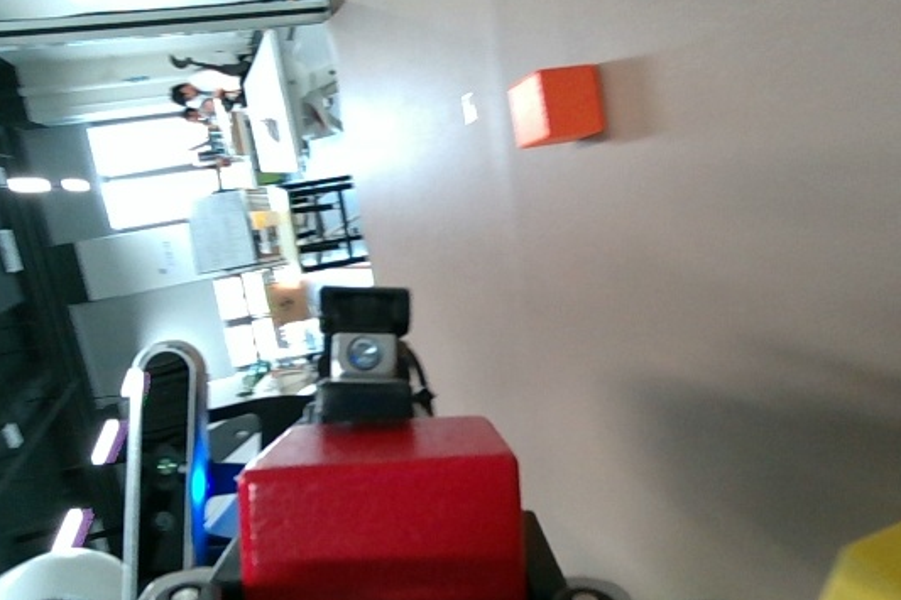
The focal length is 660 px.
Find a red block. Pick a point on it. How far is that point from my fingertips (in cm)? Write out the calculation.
Where the fingertips would meet: at (402, 541), depth ≈ 16.4 cm
Red block: at (382, 538), depth ≈ 11.3 cm
Forward = object depth - fingertip depth = 11.3 - 16.4 = -5.1 cm
Right of the fingertips ≈ 0.0 cm
Down from the fingertips ≈ -1.9 cm
Straight-line distance = √(forward² + right² + down²) = √((-5.1)² + 0.0² + (-1.9)²) = 5.4 cm
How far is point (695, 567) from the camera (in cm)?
48.7
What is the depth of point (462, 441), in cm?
13.0
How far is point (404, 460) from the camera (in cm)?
11.7
